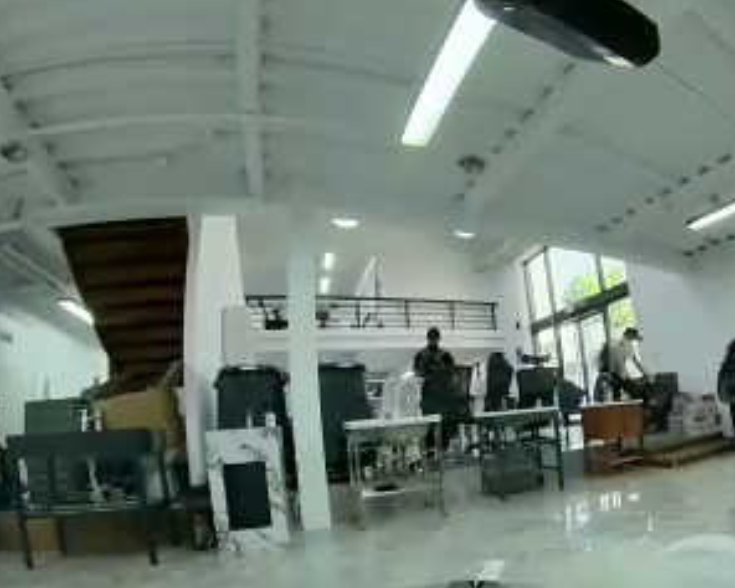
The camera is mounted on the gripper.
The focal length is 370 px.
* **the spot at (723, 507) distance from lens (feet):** 4.5
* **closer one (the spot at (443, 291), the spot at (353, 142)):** spot at (353, 142)
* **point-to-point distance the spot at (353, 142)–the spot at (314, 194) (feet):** 2.1
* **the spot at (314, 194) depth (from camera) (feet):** 11.3
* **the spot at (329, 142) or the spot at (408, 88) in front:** spot at (408, 88)
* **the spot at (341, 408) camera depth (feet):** 10.3
